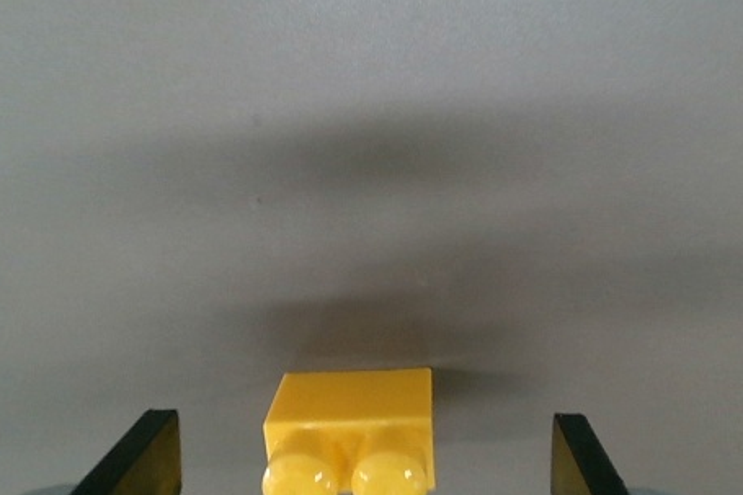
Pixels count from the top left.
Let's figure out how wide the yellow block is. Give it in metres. Just about 0.061 m.
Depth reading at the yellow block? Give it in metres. Approximately 0.233 m.
